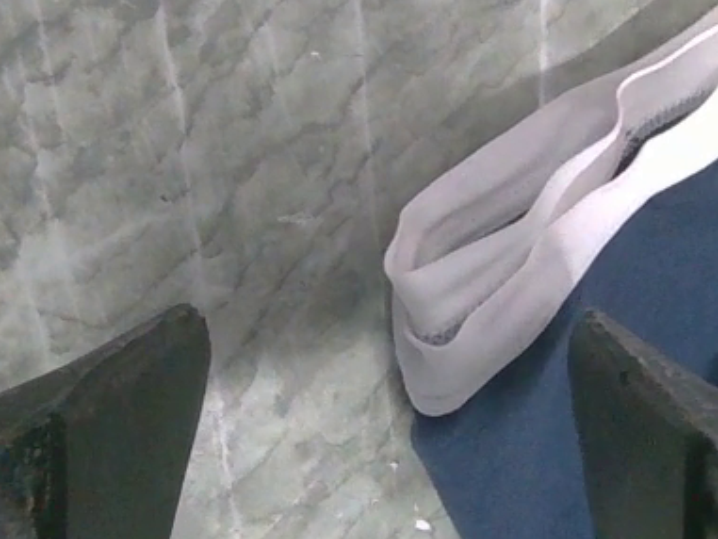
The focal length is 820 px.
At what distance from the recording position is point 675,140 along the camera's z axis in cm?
15.2

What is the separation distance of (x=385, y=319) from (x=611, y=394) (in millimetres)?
63

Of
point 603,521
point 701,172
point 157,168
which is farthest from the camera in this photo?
point 701,172

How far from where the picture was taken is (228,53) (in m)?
0.14

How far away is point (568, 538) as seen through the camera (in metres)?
0.19

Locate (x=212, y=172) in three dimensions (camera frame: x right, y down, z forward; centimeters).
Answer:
(-2.6, -1.8, 14.8)

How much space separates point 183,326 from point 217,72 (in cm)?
4.4

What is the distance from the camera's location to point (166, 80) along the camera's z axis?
140 millimetres

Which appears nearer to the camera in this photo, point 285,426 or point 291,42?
point 291,42

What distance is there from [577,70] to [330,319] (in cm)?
7.3

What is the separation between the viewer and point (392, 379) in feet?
0.57

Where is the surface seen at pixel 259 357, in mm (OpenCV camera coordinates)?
(-19, 17, 163)

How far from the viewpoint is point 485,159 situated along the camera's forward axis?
0.16 metres

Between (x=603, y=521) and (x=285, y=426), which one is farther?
(x=285, y=426)

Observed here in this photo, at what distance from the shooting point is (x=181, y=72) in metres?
0.14

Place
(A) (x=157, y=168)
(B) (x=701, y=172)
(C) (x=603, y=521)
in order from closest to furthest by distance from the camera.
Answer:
(C) (x=603, y=521) → (A) (x=157, y=168) → (B) (x=701, y=172)

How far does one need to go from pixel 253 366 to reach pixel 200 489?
28 millimetres

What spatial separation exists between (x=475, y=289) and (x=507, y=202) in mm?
22

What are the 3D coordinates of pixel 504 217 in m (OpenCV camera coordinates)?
(0.030, -0.011, 0.164)

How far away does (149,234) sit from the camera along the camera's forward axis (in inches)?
5.81

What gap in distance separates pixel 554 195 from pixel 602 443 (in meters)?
0.05

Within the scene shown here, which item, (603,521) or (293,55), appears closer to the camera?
(603,521)

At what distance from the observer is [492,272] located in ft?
0.50
